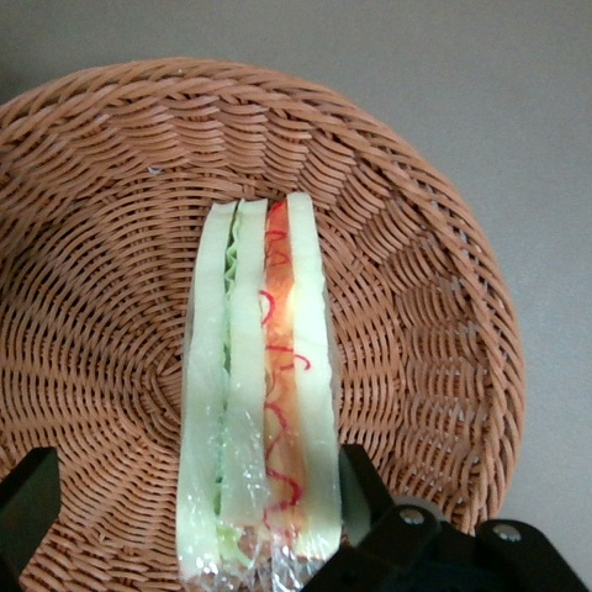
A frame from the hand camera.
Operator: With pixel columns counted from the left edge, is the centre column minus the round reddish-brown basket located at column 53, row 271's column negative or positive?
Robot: Positive.
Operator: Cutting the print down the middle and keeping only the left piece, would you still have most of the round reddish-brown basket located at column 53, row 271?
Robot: Yes.
